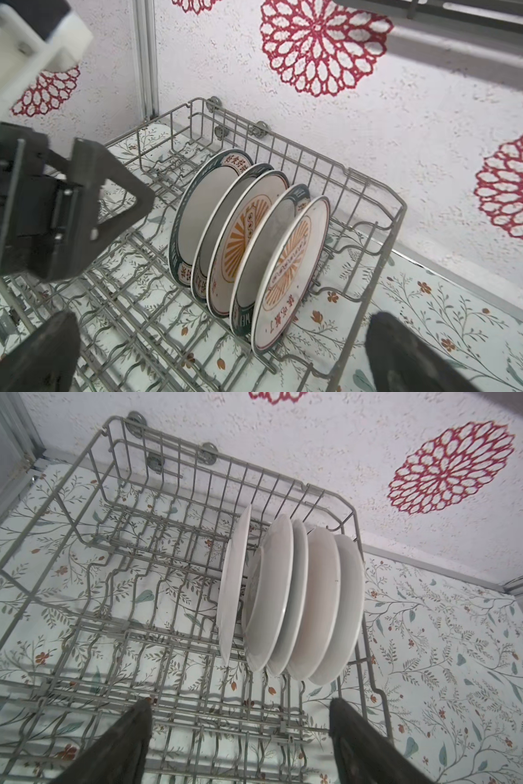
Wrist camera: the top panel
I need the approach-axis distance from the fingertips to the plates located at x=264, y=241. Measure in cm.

17.4 cm.

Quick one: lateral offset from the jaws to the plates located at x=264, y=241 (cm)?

4.2 cm right.

